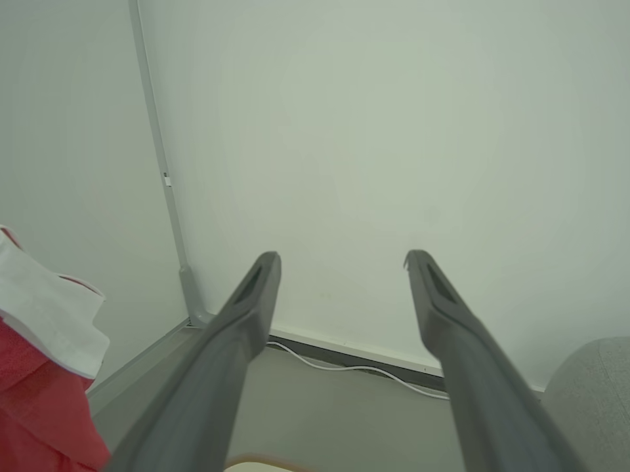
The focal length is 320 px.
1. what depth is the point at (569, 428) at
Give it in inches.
Close to 13.2 inches.
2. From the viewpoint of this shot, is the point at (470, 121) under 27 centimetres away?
no
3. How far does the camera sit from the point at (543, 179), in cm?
46.8 centimetres, roughly.
